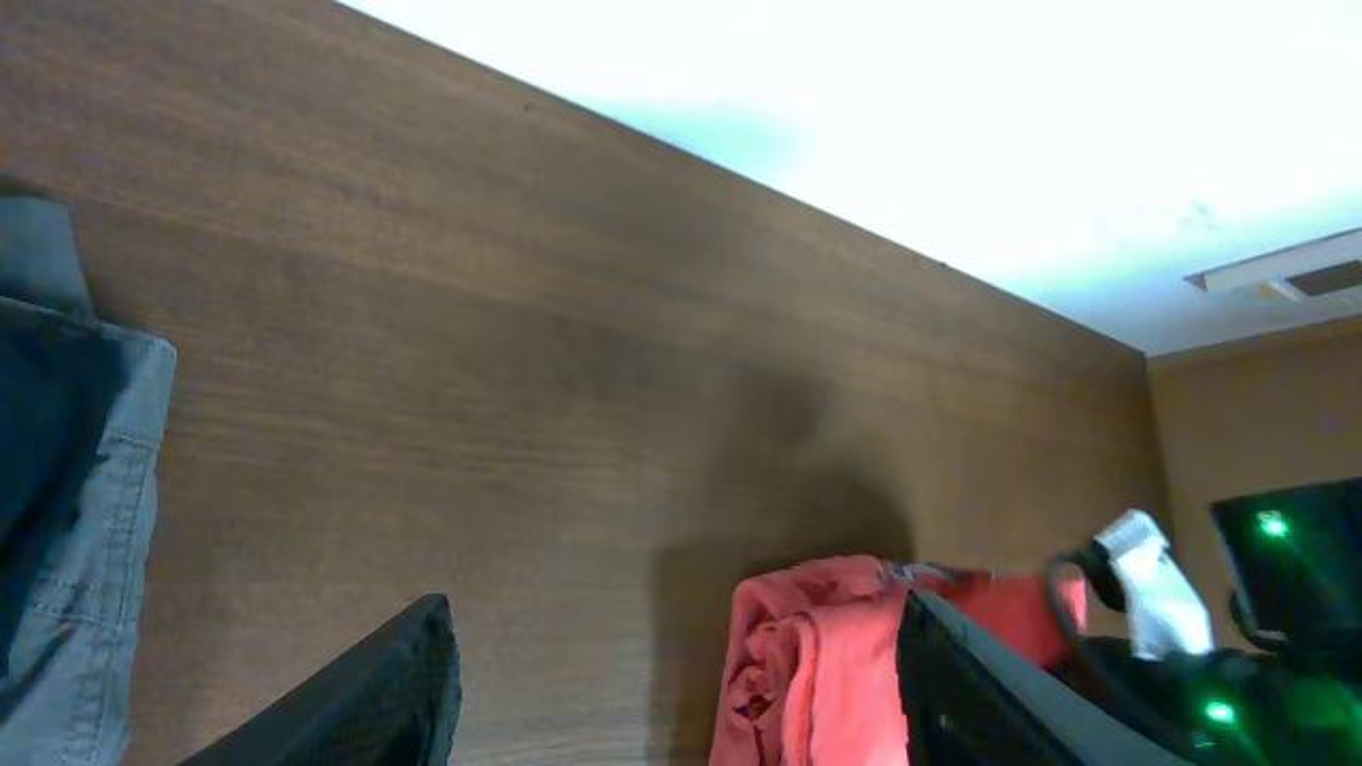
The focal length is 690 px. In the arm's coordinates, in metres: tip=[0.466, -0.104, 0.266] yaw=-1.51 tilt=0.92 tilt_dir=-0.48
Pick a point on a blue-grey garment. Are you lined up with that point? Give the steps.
Blue-grey garment: at (64, 684)
Where the gripper would land, going straight down: (337, 599)
Offset right in the picture ≈ -0.086 m
Offset up in the picture ≈ -0.026 m
Picture right, in the arm's axes = (cos(yaw), sin(yaw)) = (cos(-1.51), sin(-1.51)) = (0.061, -0.998)
Picture up, in the arm's axes = (-sin(yaw), cos(yaw)) = (0.998, 0.061)
Move = offset right · picture right + offset up · picture up = -0.086 · (0.061, -0.998) + (-0.026) · (0.998, 0.061) = (-0.031, 0.084) m
New position = tip + move = (0.466, -0.104) + (-0.031, 0.084) = (0.435, -0.020) m
Length of the move = √((-0.031)² + 0.084²) = 0.090 m
Lined up (within 0.02 m)? 0.090 ≥ 0.02, so no
